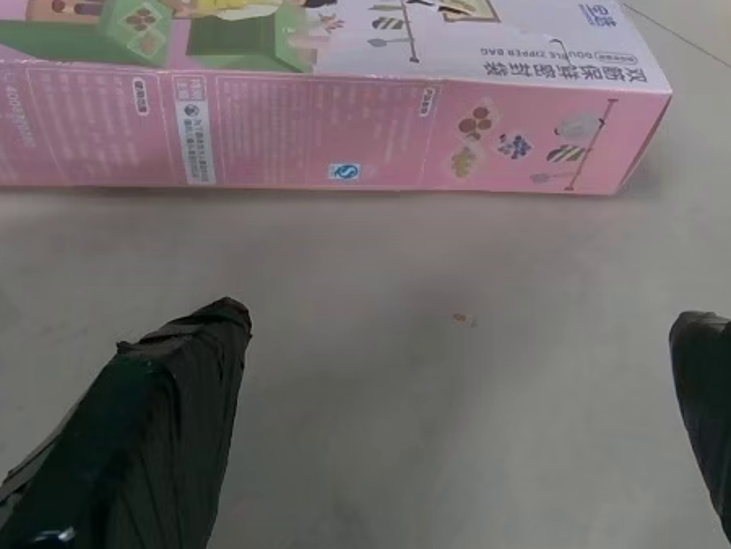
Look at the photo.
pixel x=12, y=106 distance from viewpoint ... 0.17 m
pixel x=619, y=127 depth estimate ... 0.20 m
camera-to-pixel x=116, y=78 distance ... 0.17 m
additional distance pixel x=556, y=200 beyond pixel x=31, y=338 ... 0.06 m
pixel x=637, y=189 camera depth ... 0.23 m
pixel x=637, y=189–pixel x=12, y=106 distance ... 0.20 m
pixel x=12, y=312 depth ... 0.17 m
